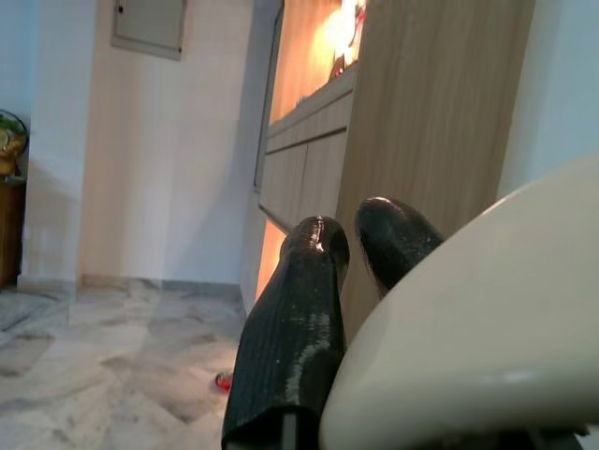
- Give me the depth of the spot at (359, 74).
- 0.85 metres
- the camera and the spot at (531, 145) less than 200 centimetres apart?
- yes
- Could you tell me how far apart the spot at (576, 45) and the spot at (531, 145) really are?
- 0.21 metres
